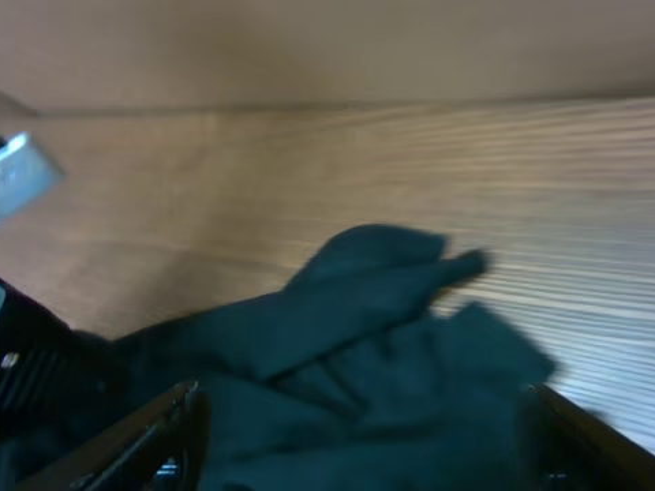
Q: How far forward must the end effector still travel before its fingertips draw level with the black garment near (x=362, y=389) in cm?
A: approximately 14.4 centimetres
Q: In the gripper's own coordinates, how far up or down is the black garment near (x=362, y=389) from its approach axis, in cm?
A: down: 12.9 centimetres
